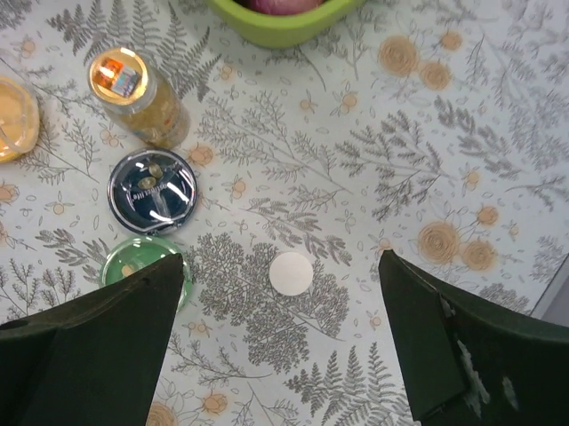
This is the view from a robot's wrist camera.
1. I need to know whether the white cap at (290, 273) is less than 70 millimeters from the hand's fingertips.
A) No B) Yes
A
